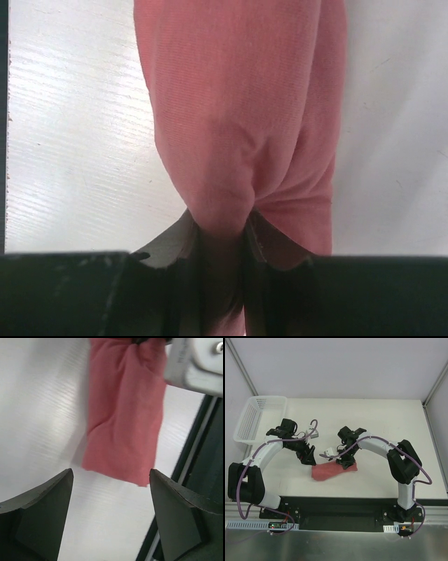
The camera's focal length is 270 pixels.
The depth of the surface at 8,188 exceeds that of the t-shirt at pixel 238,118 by 11 cm.
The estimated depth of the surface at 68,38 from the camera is 16 cm.
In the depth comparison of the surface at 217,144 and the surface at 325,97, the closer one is the surface at 217,144.
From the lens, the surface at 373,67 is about 14 cm away.
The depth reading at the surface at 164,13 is 9 cm.
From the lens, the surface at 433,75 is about 14 cm away.
